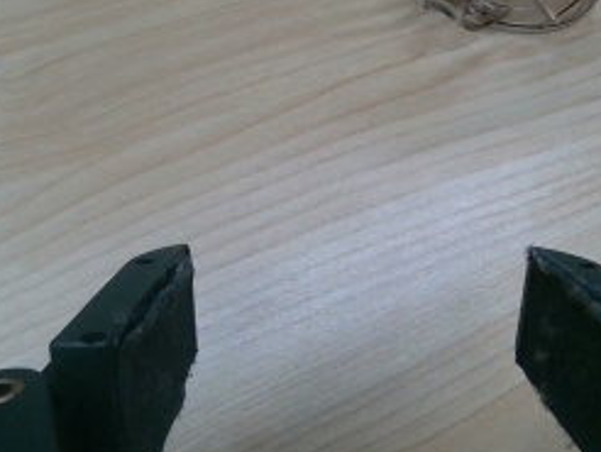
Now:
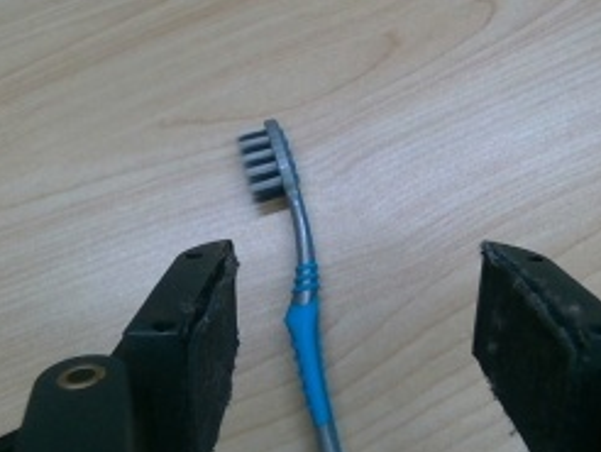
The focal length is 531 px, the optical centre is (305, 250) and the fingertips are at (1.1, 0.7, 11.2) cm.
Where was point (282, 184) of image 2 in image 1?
out of view
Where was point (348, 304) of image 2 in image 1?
[5, 177]
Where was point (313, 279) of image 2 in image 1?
out of view
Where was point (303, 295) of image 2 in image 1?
out of view
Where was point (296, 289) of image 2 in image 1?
out of view
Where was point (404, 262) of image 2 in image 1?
[76, 141]
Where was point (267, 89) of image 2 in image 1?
out of view
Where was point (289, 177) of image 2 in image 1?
out of view
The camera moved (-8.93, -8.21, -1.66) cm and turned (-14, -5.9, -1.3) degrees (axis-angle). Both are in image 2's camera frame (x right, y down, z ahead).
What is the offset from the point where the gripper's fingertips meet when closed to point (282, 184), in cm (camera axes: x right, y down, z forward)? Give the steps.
Same point in image 1: out of view, so can't triangulate
Estimated depth ≈ 18.2 cm
Right of the camera = (x − centre x) × depth ÷ focal length = (282 − 305) × 18.2 ÷ 531 = -0.8 cm
Down from the camera = (y − centre y) × depth ÷ focal length = (184 − 250) × 18.2 ÷ 531 = -2.3 cm
From the fingertips = (right, down, depth) − fingertips = (-0.8, -2.3, 18.2) − (1.1, 0.7, 11.2) = (-1.9, -3.0, 7.0) cm
If I closed now, would that point be between the fingertips? no
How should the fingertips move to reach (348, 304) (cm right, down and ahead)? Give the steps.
Same point in image 1: (5, 177)
Lens distortion: small
With the camera's turn undone = (5, 177) rotated by (14, 5.9, 1.3) degrees = (60, 38)
Shift in x = 60 − 348 = -288 px
Pixels from centre = 60 − 305 = -245 px
Depth = (focal length × move right − pixels from centre × move ahead) ÷ shift = (531 × (-8.93) − (-245) × (-1.66)) ÷ (-288) = (-4741.83 − 406.7) ÷ (-288) = -5148.53 ÷ (-288) = 17.9 cm
Right of the camera = (x − centre x) × depth ÷ focal length = (348 − 305) × 17.9 ÷ 531 = 1.4 cm
Down from the camera = (y − centre y) × depth ÷ focal length = (304 − 250) × 17.9 ÷ 531 = 1.8 cm
From the fingertips = (right, down, depth) − fingertips = (1.4, 1.8, 17.9) − (1.1, 0.7, 11.2) = (0.3, 1.1, 6.7) cm
If I closed now, would that point be between the fingertips? no
